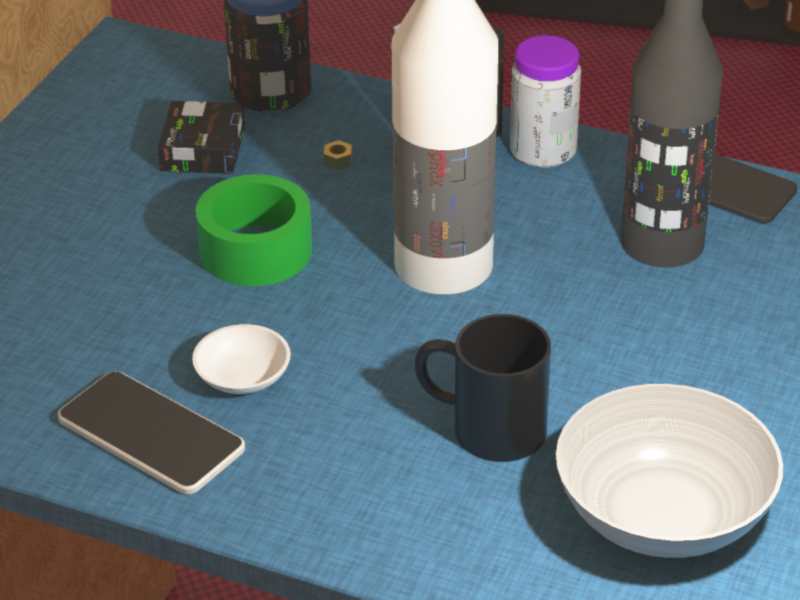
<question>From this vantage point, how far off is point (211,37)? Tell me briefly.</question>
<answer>Looks like 3.80m.</answer>
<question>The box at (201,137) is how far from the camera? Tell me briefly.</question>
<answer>Roughly 1.97m.</answer>
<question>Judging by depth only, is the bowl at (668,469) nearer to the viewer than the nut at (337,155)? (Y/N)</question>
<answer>Y</answer>
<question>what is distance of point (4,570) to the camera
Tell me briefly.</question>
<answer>About 2.29m.</answer>
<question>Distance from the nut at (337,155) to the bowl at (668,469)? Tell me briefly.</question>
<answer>That's roughly 0.50m.</answer>
